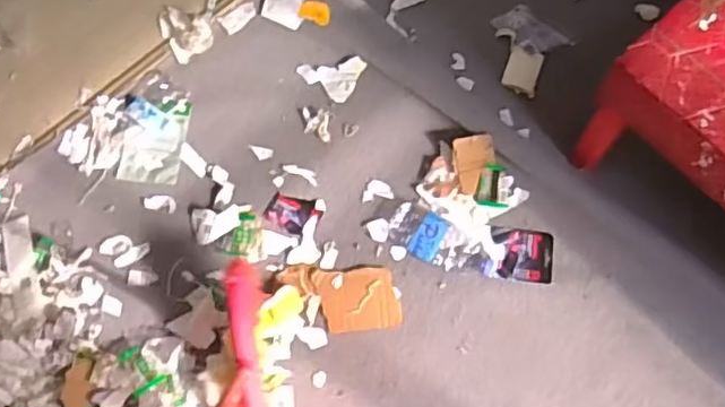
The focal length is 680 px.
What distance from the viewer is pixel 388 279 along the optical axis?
124.6 centimetres

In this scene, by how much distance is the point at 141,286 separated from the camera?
123.6cm

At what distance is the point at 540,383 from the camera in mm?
1190

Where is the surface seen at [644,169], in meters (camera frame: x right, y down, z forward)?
(0.537, -0.066, 1.282)

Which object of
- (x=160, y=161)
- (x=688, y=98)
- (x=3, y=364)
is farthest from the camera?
(x=160, y=161)

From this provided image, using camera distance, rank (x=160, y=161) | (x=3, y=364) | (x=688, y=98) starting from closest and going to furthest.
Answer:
(x=688, y=98) → (x=3, y=364) → (x=160, y=161)

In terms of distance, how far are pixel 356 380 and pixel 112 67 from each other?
78.1 cm

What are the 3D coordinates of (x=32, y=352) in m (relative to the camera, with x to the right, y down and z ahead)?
(-0.563, 0.253, 1.191)

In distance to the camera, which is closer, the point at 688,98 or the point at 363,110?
the point at 688,98

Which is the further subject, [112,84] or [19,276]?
[112,84]

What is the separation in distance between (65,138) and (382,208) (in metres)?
0.626

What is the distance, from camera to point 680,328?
1.282m

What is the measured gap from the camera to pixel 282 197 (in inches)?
51.36

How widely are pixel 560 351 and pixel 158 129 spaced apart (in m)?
0.856

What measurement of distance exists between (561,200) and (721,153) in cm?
37.6

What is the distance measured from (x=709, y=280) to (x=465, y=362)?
48.1 centimetres

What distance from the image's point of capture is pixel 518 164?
132.7 centimetres

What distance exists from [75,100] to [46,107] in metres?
0.054

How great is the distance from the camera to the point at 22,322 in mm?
1218

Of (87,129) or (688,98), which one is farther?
(87,129)

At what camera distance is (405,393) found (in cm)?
119.0

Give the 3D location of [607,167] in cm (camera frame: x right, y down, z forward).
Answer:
(47.3, -6.9, 129.9)

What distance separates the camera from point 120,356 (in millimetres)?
1194
